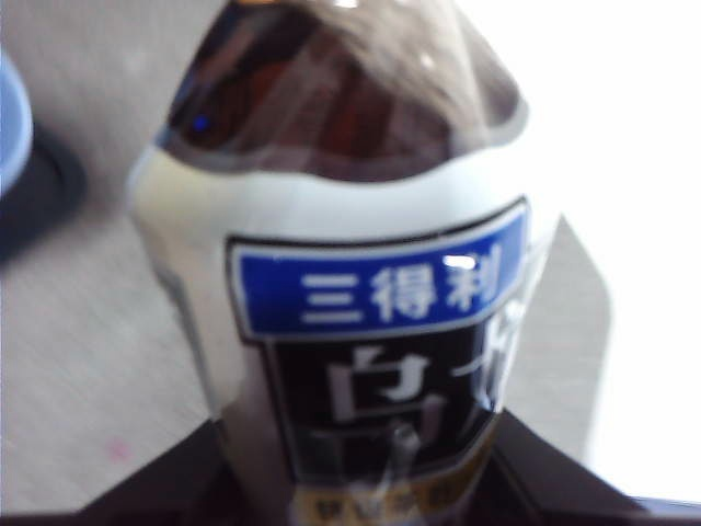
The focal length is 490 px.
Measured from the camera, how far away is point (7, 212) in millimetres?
258

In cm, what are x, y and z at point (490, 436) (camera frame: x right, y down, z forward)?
(2.3, 3.0, 8.6)

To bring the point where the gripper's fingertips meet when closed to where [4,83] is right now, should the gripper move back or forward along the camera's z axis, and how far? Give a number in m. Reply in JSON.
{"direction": "forward", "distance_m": 0.053}

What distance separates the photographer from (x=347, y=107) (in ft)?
0.33

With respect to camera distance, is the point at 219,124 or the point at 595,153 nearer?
the point at 219,124

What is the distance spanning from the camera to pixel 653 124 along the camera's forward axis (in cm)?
53.3

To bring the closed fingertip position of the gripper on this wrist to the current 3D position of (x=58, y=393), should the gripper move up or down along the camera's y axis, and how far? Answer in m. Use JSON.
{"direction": "down", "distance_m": 0.039}

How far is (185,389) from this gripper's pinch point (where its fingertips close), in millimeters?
215

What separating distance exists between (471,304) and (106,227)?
21.6cm

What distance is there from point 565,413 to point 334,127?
40.7 cm

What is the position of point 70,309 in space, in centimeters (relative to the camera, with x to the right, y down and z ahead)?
(-15.7, 2.6, 27.0)

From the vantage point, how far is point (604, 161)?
57.2 centimetres

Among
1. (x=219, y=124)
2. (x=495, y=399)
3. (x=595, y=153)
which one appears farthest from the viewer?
(x=595, y=153)

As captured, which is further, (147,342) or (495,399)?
(495,399)

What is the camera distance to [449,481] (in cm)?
5.9

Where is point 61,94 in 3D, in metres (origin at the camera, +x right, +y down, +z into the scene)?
(-0.177, -0.099, 0.295)

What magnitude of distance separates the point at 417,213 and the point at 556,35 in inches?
19.45

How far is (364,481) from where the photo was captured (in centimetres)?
5.4

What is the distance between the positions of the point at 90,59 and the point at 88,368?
0.627ft

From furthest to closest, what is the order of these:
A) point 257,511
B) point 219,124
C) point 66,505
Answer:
point 66,505 > point 219,124 > point 257,511

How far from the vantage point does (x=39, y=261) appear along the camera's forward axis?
0.27m

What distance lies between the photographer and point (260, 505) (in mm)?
60

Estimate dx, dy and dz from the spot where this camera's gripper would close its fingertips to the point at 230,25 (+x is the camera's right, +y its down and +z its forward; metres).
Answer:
(-0.058, -0.134, 0.096)

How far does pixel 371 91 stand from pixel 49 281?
0.24 m

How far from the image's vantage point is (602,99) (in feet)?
1.74

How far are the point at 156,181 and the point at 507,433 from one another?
0.07 meters

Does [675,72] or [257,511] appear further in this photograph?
[675,72]
